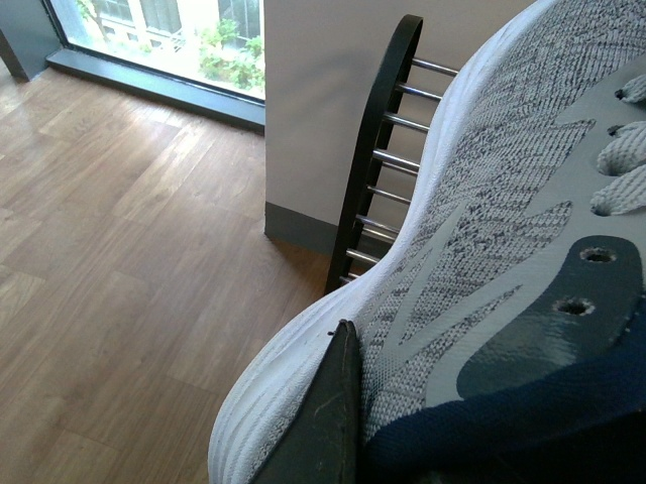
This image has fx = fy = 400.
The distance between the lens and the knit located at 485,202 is 9.3 centimetres.
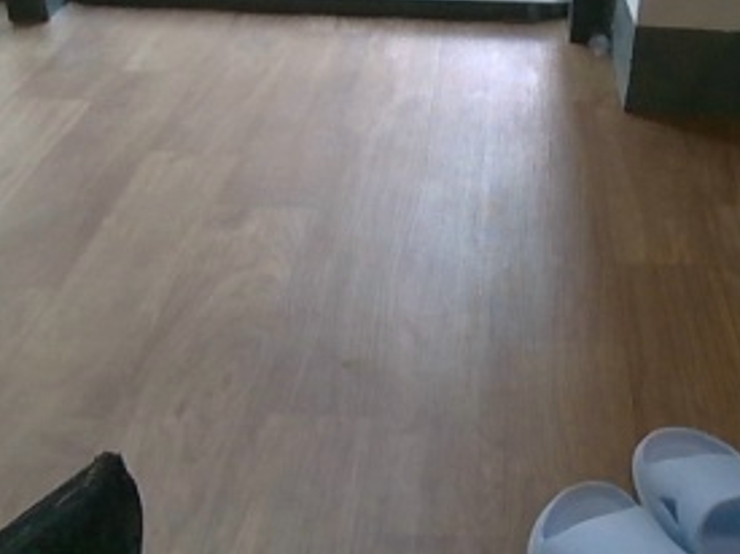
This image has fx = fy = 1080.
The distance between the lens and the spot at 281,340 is 98.3 centimetres.
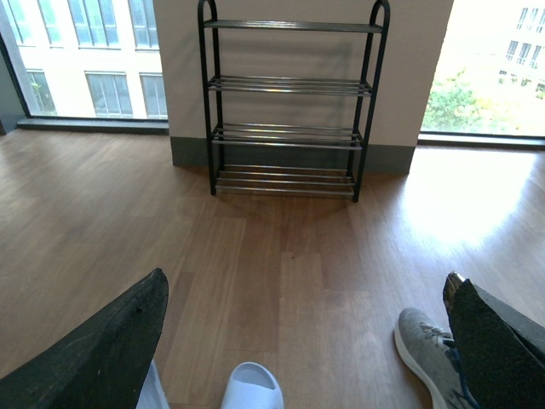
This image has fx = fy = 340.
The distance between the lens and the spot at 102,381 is 7.1 centimetres.
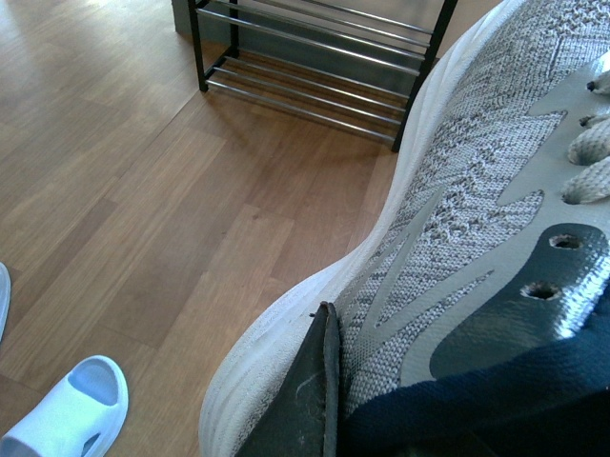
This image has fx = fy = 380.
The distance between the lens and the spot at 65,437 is 47.5 centimetres.
